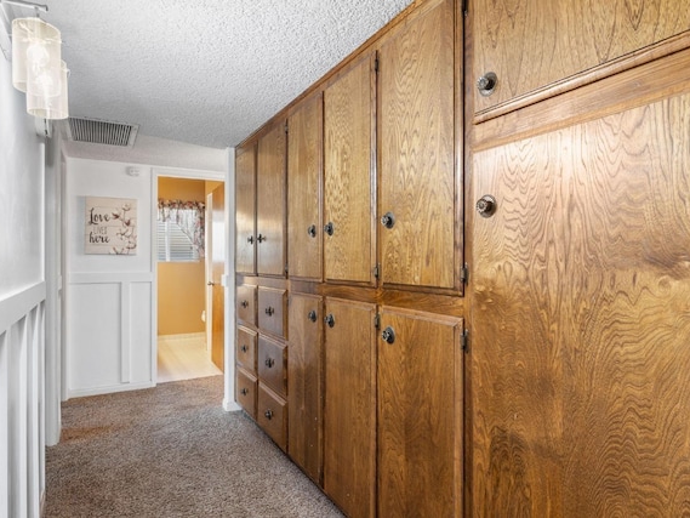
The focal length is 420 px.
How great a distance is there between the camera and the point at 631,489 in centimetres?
84

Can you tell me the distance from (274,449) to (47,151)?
223cm

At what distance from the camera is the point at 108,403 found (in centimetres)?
362

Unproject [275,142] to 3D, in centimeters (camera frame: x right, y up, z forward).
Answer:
(-42, 72, 264)

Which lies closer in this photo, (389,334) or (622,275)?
(622,275)

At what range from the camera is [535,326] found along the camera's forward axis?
1035mm

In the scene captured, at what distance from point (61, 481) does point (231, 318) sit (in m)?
1.42

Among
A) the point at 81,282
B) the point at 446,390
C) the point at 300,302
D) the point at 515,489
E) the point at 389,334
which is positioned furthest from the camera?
the point at 81,282

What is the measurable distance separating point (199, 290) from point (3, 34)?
5.18m

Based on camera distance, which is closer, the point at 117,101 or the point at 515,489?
the point at 515,489

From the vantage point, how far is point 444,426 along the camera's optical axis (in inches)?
52.0

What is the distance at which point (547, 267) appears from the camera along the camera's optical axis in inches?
39.4

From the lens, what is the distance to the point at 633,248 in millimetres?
833

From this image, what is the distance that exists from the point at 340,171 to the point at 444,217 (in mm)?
736

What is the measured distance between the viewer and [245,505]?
208 centimetres

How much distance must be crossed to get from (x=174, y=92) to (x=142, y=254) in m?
2.25

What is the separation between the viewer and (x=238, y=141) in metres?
3.24

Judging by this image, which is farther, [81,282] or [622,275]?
[81,282]

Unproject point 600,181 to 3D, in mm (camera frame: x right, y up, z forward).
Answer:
(547, 166, 884)

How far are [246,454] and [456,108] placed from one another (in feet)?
7.67

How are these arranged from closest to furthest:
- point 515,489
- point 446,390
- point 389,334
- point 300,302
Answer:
point 515,489
point 446,390
point 389,334
point 300,302

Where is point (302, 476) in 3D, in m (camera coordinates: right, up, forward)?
(-0.23, -1.20, 2.35)

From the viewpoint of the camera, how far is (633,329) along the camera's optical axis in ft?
2.74
